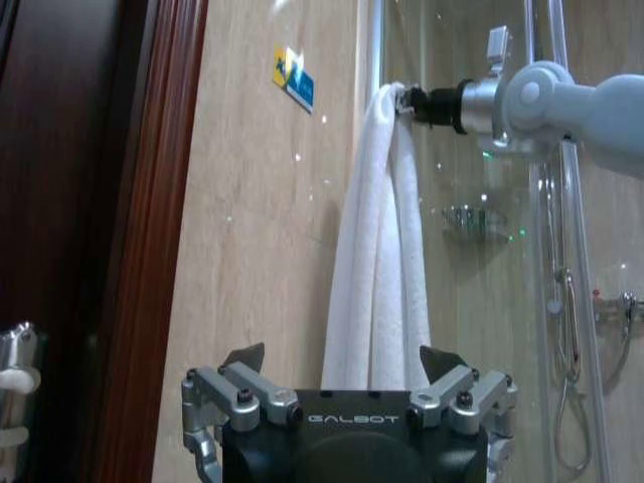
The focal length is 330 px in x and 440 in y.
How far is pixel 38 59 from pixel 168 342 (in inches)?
12.96

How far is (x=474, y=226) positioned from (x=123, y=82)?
1.39m

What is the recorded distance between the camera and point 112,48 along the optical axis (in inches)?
19.46

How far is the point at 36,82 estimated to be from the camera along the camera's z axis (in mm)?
427

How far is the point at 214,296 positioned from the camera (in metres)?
0.51

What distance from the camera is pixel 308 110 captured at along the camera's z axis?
723 millimetres

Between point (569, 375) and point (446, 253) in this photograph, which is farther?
point (446, 253)

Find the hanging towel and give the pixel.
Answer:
[381, 262]

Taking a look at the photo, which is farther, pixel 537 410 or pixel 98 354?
pixel 537 410

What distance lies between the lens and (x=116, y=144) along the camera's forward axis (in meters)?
0.45

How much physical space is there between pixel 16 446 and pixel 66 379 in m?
0.07

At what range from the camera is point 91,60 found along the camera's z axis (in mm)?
474

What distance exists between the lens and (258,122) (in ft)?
1.97

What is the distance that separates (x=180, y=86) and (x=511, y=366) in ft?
4.62

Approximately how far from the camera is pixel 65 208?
439 millimetres

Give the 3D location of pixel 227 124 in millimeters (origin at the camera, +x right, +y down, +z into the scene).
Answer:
(-174, -147, 548)

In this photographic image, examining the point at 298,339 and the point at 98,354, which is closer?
the point at 98,354

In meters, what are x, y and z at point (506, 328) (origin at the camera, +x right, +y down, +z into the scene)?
(0.740, 0.277, 1.382)
